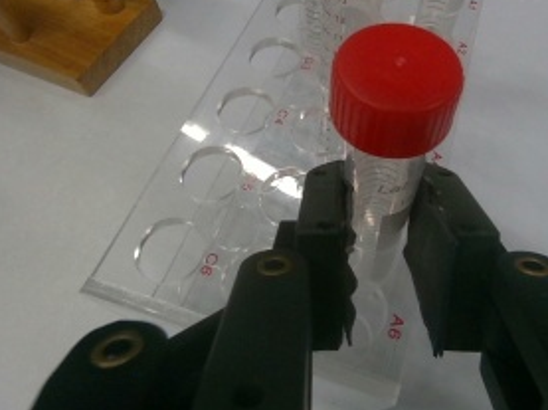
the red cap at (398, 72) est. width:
1.6cm
